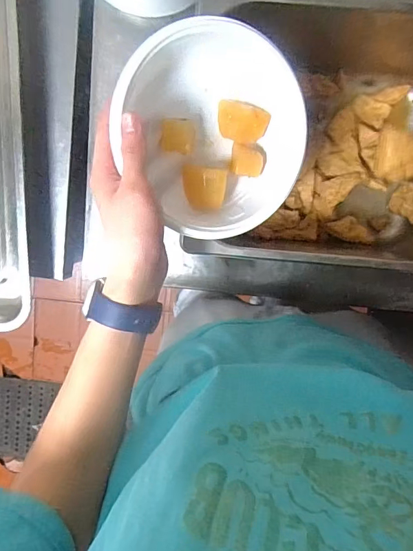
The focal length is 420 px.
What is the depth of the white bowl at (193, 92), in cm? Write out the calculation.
Edges: (207, 15), (207, 240)
Actual size ≈ 20.0 cm
Size in pixels = 240 - 15 = 225 px
Depth = focal length × actual size / size in pixels = 420 × 20.0 / 225 = 37.3 cm
